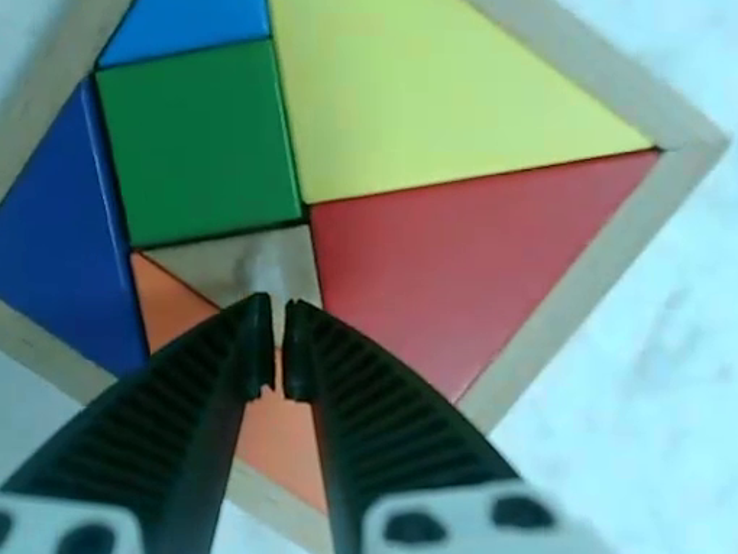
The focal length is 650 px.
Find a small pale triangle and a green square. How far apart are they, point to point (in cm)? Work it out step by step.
Small pale triangle: at (233, 268), depth ≈ 13.7 cm
Green square: at (194, 119), depth ≈ 12.9 cm
Offset across the image ≈ 3.1 cm
Depth offset = 13.7 - 12.9 = 0.8 cm
Distance = √(offset across the image² + depth offset²) = √(3.1² + 0.8²) = 3.2 cm
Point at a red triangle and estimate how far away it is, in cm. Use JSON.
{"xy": [436, 271], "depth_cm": 13.5}
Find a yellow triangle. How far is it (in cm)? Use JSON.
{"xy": [410, 91], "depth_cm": 12.7}
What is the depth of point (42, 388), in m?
0.15
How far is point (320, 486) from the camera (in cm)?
14.2
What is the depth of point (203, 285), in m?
0.14
